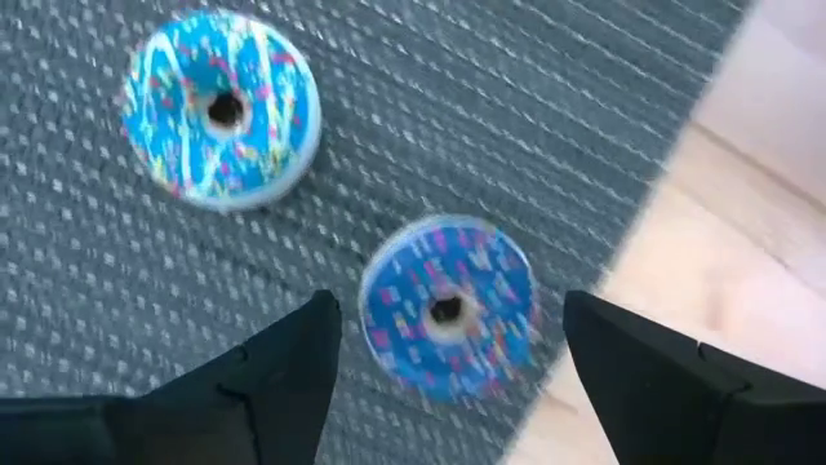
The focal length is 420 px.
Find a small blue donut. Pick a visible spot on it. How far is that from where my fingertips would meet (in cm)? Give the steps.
Where the fingertips would meet: at (459, 307), depth ≈ 10.9 cm
Small blue donut: at (222, 105), depth ≈ 10.6 cm
Ahead = object depth - fingertip depth = 10.6 - 10.9 = -0.3 cm
Right of the fingertips ≈ -6.0 cm
Down from the fingertips ≈ -5.2 cm
Total distance = √(ahead² + right² + down²) = √((-0.3)² + (-6.0)² + (-5.2)²) = 7.9 cm
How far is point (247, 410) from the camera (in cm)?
5.8
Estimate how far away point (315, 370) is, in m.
0.086
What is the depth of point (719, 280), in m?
0.129
